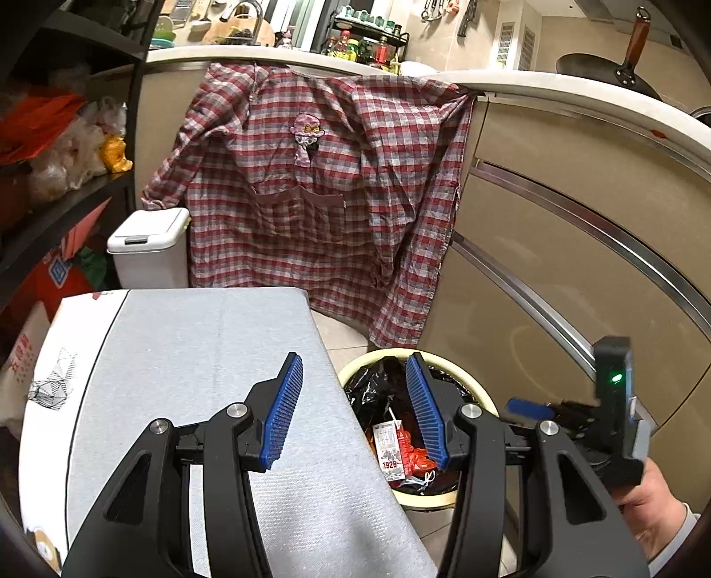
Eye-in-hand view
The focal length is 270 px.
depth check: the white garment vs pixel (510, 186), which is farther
Not in frame

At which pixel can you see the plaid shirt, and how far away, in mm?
(320, 187), 703 mm

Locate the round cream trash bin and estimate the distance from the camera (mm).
(438, 502), 244 mm

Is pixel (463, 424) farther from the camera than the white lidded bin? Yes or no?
No

